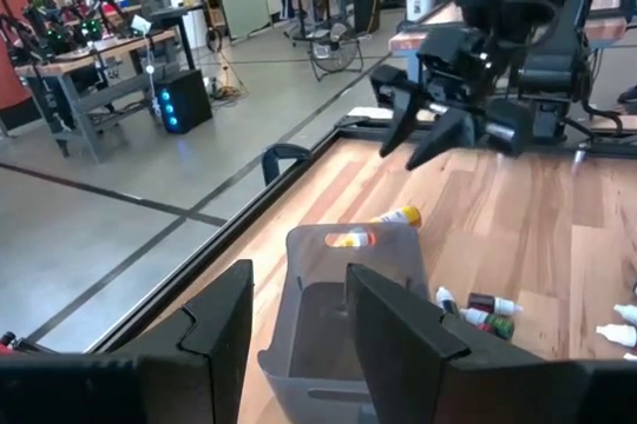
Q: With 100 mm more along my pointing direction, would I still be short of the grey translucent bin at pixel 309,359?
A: yep
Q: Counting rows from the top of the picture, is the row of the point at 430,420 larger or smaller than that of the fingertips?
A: larger
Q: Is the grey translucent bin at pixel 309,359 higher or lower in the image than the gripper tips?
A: lower
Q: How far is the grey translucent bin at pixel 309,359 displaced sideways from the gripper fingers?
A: right by 2.7 cm
